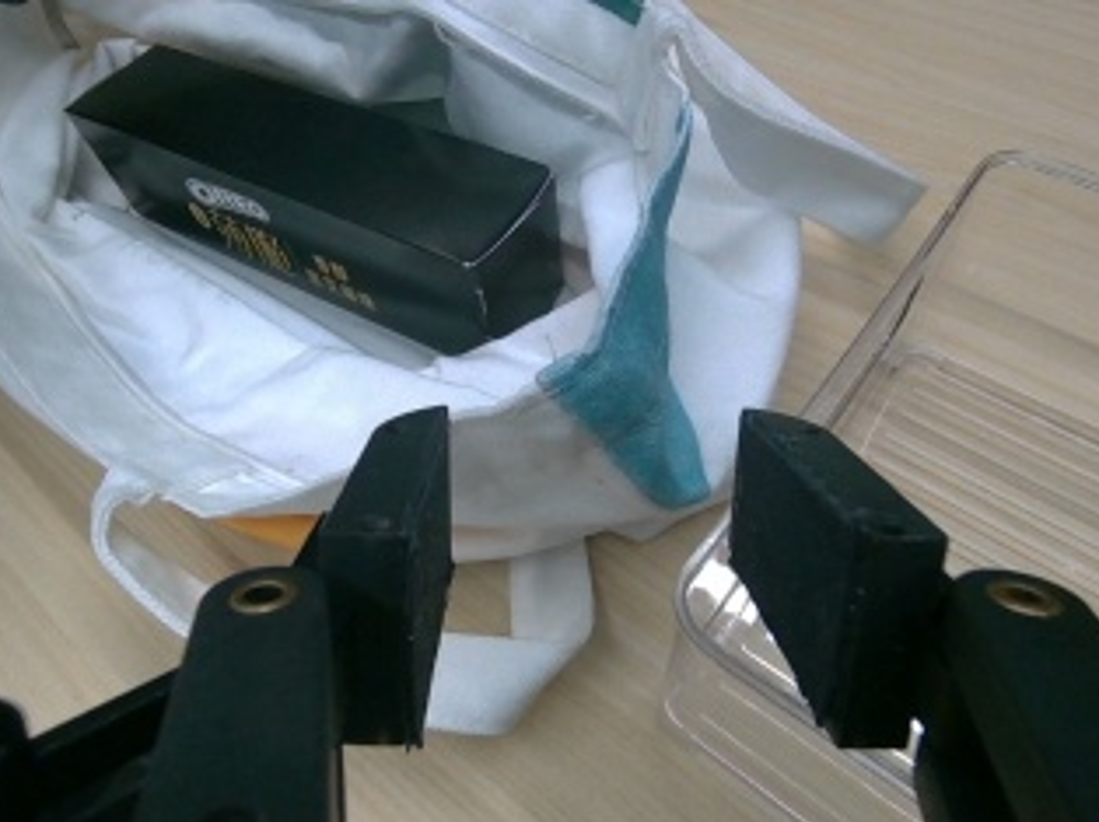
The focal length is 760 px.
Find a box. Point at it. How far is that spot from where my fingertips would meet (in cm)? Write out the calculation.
Where the fingertips would meet: at (587, 463), depth ≈ 11.2 cm
Box: at (330, 194), depth ≈ 23.8 cm
Forward = object depth - fingertip depth = 23.8 - 11.2 = 12.6 cm
Right of the fingertips ≈ -7.0 cm
Down from the fingertips ≈ -7.7 cm
Straight-line distance = √(forward² + right² + down²) = √(12.6² + (-7.0)² + (-7.7)²) = 16.3 cm
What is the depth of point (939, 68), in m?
0.34
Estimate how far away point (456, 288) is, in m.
0.23
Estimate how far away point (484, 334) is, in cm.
24.3
